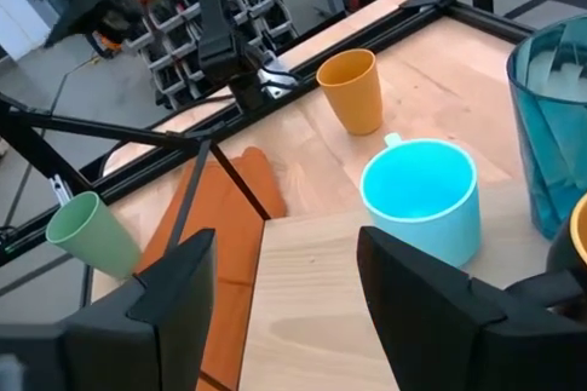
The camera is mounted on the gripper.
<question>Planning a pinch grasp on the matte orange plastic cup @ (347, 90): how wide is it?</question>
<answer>It's about 69 mm across.</answer>
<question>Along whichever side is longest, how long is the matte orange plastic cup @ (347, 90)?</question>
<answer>116 mm.</answer>
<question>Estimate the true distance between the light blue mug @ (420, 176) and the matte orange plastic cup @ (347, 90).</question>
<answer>My estimate is 198 mm.</answer>
